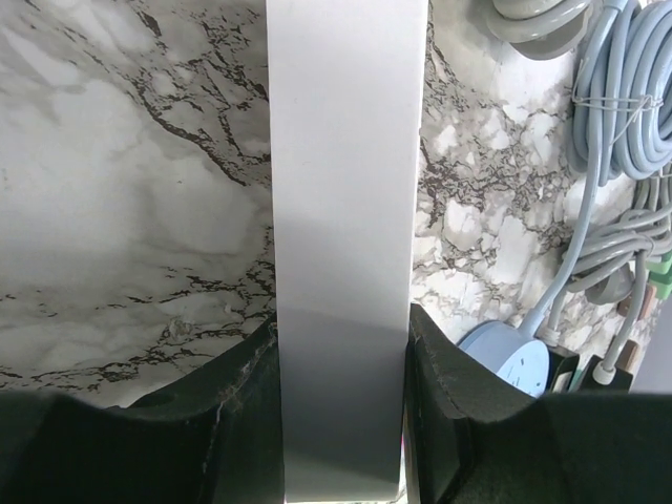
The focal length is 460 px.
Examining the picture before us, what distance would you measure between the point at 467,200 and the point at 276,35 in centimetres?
15.1

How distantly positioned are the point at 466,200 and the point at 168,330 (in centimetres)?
14.7

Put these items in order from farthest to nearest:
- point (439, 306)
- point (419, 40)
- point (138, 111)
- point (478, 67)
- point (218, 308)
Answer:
point (439, 306)
point (478, 67)
point (218, 308)
point (138, 111)
point (419, 40)

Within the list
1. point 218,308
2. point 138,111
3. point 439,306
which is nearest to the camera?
point 138,111

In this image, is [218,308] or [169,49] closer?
[169,49]

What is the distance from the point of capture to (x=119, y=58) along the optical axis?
10.7 cm

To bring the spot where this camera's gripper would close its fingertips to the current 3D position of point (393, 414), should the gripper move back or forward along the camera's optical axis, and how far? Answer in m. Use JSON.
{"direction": "back", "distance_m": 0.037}

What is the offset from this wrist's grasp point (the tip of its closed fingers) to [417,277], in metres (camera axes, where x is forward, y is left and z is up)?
(0.061, -0.033, 0.009)

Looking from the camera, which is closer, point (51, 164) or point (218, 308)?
point (51, 164)

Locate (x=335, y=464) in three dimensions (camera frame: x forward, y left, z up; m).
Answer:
(0.117, 0.000, -0.055)

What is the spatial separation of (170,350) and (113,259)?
33 mm

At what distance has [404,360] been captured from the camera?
0.108m

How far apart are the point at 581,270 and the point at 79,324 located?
0.296 meters

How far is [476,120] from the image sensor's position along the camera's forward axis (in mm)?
204

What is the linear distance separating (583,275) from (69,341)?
31.2 cm

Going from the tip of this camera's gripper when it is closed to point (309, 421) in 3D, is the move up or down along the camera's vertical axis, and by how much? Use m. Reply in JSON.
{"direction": "down", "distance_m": 0.022}

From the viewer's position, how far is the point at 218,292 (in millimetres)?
142

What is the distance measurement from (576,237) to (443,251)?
123 mm

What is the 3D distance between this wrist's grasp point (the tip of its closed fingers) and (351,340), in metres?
0.042

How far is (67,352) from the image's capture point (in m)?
0.118

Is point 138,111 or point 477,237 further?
point 477,237

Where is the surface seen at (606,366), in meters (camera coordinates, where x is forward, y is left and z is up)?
(0.311, -0.196, -0.083)

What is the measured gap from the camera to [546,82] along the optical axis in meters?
0.237

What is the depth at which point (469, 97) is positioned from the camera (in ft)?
0.645

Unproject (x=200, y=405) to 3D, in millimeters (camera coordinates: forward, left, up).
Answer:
(71, 21, -24)

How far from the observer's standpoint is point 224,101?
0.125 meters

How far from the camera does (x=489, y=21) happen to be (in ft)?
0.588
